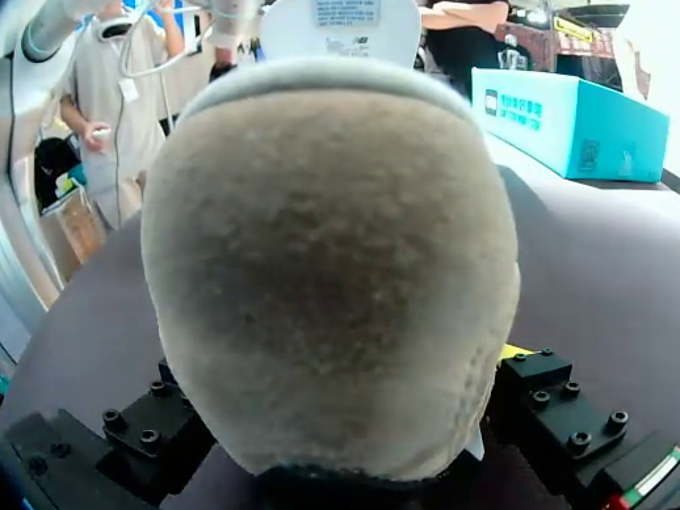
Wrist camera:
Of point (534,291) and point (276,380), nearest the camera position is point (276,380).
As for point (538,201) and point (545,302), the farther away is point (538,201).
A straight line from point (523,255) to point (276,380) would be nineteen centimetres long.
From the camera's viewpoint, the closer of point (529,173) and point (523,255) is point (523,255).
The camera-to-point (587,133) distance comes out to twenty-two centimetres.
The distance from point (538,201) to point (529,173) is nine centimetres.
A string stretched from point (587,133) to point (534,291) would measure twenty-eight centimetres.
